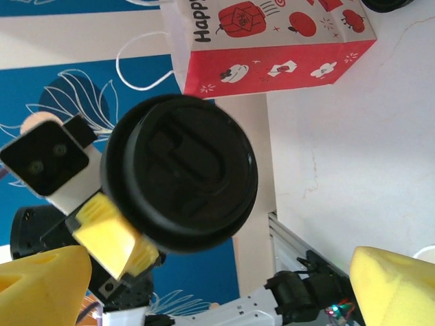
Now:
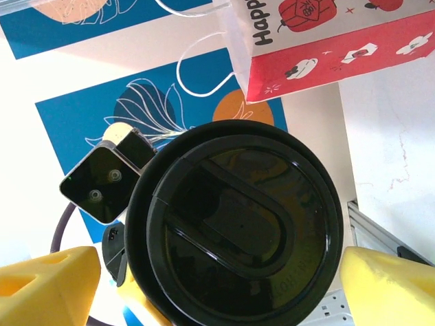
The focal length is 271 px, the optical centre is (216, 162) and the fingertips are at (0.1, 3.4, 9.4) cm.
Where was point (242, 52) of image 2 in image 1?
[182, 50]
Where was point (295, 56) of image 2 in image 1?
[229, 58]
